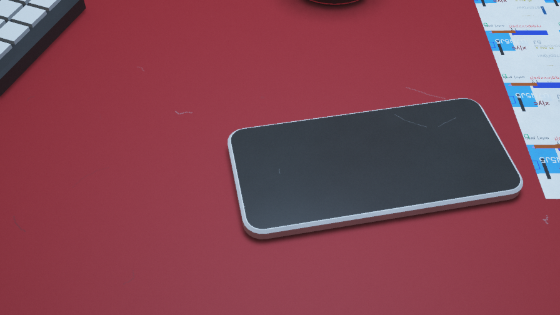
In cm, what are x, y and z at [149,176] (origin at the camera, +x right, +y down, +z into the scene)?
(-7.4, 1.1, 36.3)

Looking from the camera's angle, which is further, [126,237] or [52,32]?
[52,32]

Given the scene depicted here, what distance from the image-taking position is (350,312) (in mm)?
309

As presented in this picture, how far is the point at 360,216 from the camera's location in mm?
337

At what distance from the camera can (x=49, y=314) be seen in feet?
1.01

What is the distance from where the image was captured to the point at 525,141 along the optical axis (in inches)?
15.04

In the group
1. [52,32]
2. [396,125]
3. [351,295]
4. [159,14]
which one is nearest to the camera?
[351,295]

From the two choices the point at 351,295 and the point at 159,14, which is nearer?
the point at 351,295

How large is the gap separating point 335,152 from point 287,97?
59mm

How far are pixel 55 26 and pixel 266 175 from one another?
0.627ft

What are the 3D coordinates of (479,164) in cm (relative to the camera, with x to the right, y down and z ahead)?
(11.1, 0.4, 36.0)

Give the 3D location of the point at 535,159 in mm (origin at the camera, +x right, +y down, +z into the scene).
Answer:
(148, 1, 373)

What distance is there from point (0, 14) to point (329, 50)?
221mm

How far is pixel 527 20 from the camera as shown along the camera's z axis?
1.501 ft

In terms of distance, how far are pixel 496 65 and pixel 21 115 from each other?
0.30 meters

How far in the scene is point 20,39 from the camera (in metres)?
0.42

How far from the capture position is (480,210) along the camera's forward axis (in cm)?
34.9

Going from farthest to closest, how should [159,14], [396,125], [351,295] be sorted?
[159,14] → [396,125] → [351,295]

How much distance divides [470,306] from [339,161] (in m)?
0.10

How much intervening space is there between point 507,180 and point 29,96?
11.46 inches

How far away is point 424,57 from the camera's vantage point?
43.1 centimetres

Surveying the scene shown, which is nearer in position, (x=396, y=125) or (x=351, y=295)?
(x=351, y=295)

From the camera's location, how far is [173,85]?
1.349ft
